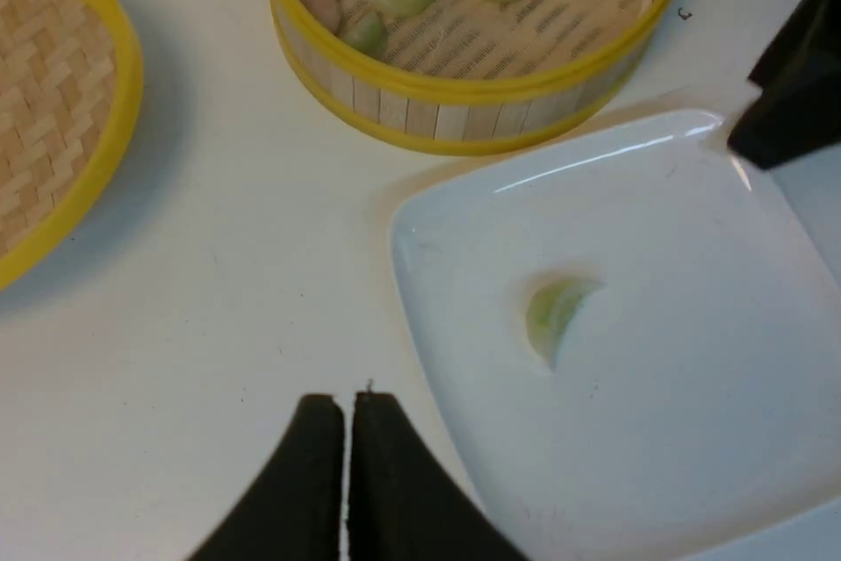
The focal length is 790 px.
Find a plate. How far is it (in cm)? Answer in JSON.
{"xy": [699, 426], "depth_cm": 43.7}
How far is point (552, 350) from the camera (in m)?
0.454
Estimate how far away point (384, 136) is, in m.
0.506
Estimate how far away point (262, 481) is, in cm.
8.8
